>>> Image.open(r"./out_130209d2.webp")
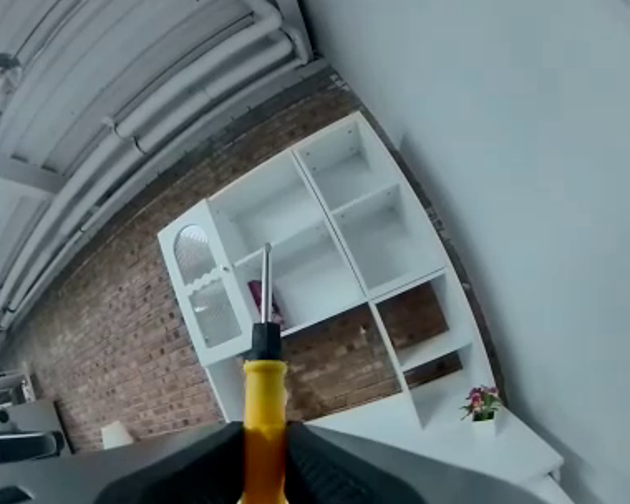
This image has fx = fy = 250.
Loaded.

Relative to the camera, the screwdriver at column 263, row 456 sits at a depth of 8 cm.
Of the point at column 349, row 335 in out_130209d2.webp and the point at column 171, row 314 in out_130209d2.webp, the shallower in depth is the point at column 349, row 335 in out_130209d2.webp.
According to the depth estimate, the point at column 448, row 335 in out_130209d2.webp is 93 cm from the camera.
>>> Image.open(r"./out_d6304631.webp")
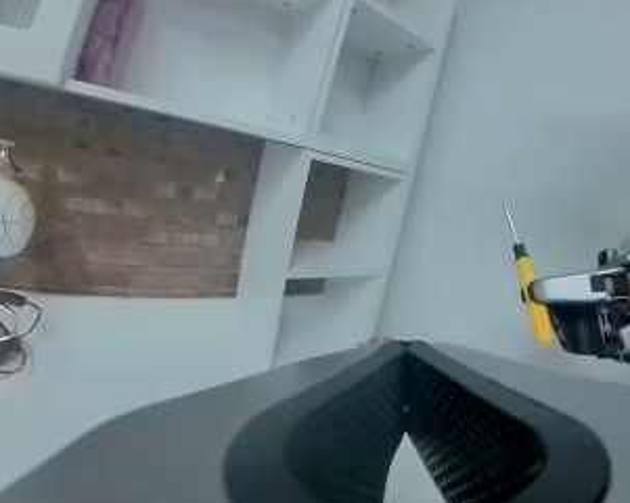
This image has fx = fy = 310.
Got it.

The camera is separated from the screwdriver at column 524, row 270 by 30 cm.
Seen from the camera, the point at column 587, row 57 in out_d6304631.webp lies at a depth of 47 cm.
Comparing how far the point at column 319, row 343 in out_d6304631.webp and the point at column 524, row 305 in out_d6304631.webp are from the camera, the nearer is the point at column 524, row 305 in out_d6304631.webp.
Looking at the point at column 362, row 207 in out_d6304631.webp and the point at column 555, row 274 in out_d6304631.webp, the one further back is the point at column 362, row 207 in out_d6304631.webp.
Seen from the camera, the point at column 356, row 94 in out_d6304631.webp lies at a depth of 84 cm.
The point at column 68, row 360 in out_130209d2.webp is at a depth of 142 cm.
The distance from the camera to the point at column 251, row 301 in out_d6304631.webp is 79 cm.
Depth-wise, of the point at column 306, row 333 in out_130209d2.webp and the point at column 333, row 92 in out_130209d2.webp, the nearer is the point at column 306, row 333 in out_130209d2.webp.
